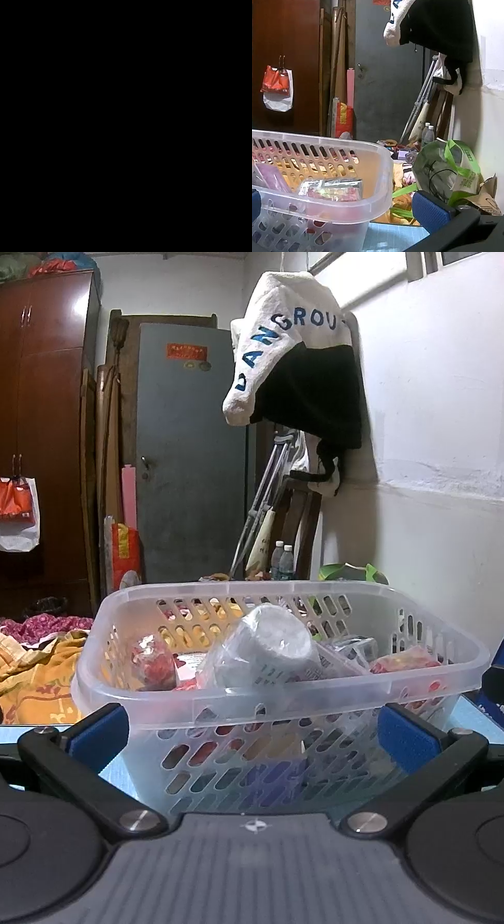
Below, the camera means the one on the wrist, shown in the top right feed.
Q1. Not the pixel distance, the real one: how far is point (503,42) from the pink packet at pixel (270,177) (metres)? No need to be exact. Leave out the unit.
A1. 0.96

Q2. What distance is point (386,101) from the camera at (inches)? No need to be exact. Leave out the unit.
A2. 105

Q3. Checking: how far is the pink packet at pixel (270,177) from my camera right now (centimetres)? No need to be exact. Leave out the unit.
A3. 23

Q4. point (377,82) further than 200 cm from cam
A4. yes

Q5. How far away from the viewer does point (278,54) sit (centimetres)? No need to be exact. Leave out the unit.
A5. 223

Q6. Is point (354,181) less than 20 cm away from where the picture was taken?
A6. no

